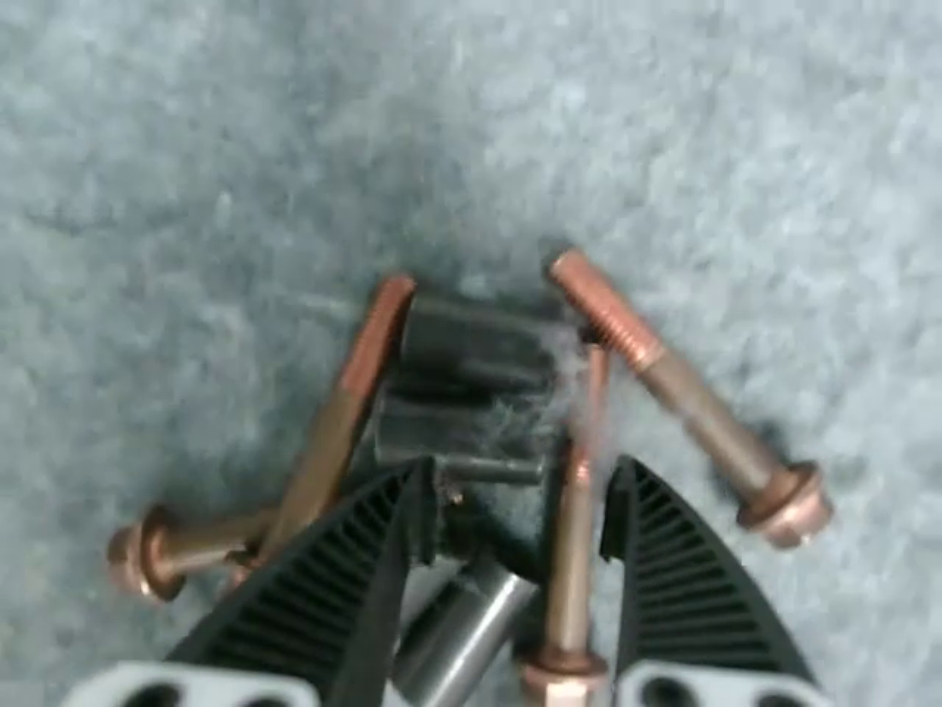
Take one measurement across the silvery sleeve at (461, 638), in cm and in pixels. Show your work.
Actual span ≈ 1.6 cm
Endpoints: (424, 612), (492, 661)
Span in the image = √((492 - 424)² + (661 - 612)²) = 84 px
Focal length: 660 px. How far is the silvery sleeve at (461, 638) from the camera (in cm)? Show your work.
Depth = focal length · actual span / span in the image = 660 · 1.6 / 84 = 12.6 cm
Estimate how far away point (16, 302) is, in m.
0.15
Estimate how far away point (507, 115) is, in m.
0.14
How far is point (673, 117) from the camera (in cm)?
14.2
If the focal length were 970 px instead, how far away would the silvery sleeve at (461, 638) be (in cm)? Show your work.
Depth = focal length · actual span / span in the image = 970 · 1.6 / 84 = 18.5 cm
